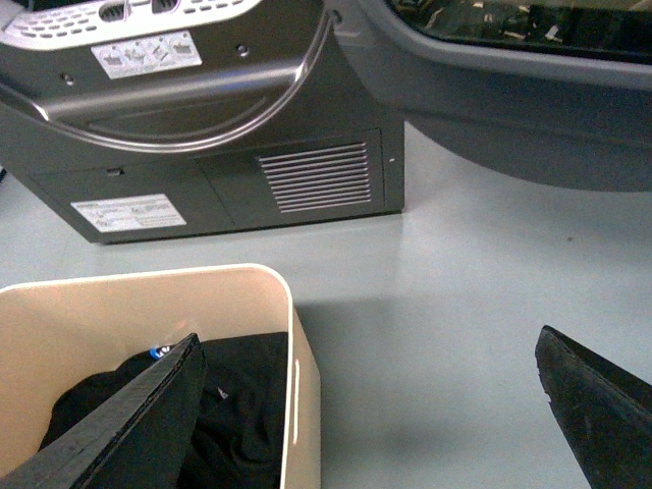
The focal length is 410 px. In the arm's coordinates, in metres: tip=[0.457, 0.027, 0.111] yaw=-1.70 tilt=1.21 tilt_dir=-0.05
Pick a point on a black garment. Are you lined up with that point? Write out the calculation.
Black garment: at (236, 447)
Spot straight below the gripper: below the image
Offset right in the image ≈ -0.184 m
Offset up in the image ≈ 0.063 m
Image right, in the arm's axes = (cos(yaw), sin(yaw)) = (cos(-1.70), sin(-1.70)) = (-0.129, -0.992)
Image up, in the arm's axes = (-sin(yaw), cos(yaw)) = (0.992, -0.129)
Move = offset right × image right + offset up × image up = -0.184 × (-0.129, -0.992) + 0.063 × (0.992, -0.129) = (0.086, 0.174) m
Target = tip + move = (0.457, 0.027) + (0.086, 0.174) = (0.543, 0.201) m
Distance to move = √(0.086² + 0.174²) = 0.194 m
Lined up (within 0.02 m)? 0.194 ≥ 0.02, so no
